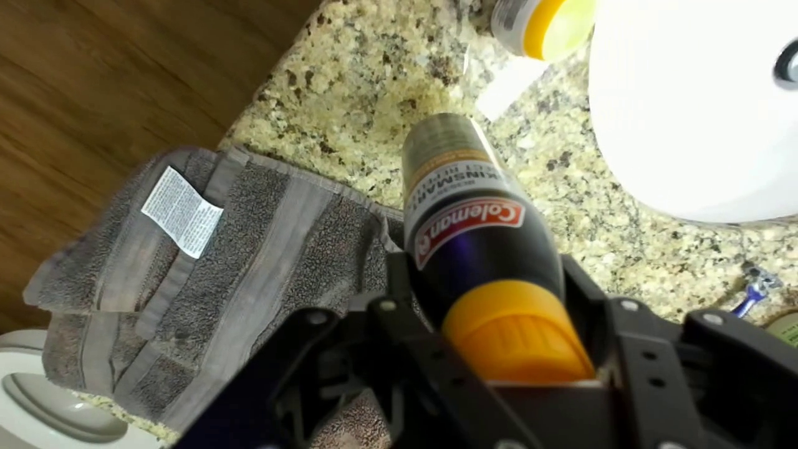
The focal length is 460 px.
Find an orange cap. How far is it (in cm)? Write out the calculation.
Pixel: (508, 328)
Opposite edges: (442, 331), (575, 331)
Size in the image = 575 - 442 = 133 px
True size ≈ 3.3 cm
Distance from the camera = focal length × true size / size in the image = 460 × 3.3 / 133 = 11.4 cm
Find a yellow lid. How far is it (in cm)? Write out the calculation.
Pixel: (561, 20)
Opposite edges: (525, 30), (590, 30)
Size in the image = 590 - 525 = 65 px
True size ≈ 3.1 cm
Distance from the camera = focal length × true size / size in the image = 460 × 3.1 / 65 = 21.9 cm
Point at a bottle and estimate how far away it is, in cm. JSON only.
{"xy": [489, 284], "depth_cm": 12.4}
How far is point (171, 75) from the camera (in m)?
1.176
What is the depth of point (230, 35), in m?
1.135
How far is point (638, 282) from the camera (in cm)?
41.3
